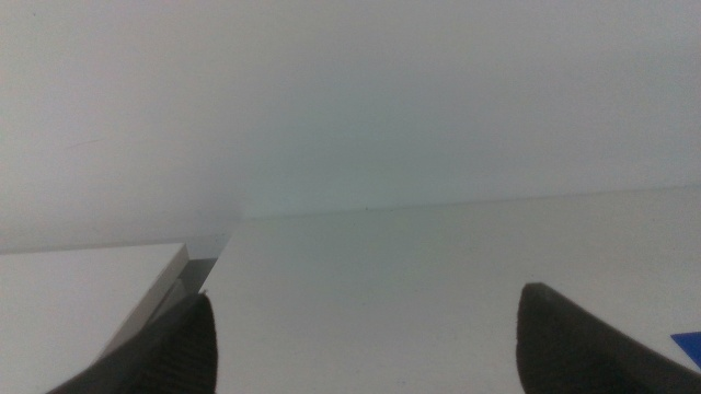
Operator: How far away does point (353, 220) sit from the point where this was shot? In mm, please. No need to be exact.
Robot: 642
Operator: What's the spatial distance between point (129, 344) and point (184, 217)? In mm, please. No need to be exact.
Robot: 619
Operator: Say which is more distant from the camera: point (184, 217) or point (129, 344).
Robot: point (184, 217)
